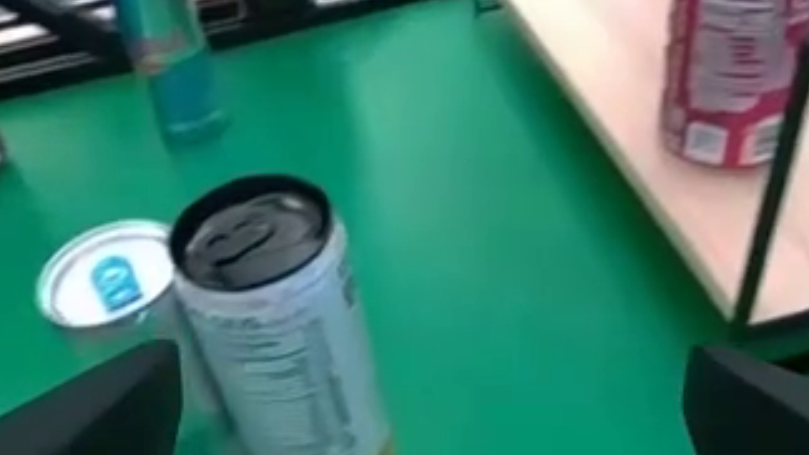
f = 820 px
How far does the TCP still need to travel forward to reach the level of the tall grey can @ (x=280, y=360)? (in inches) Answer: 5.2
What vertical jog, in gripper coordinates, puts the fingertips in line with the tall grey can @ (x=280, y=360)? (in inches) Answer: 2.8 down
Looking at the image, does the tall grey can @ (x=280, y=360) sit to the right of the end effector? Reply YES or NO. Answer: NO
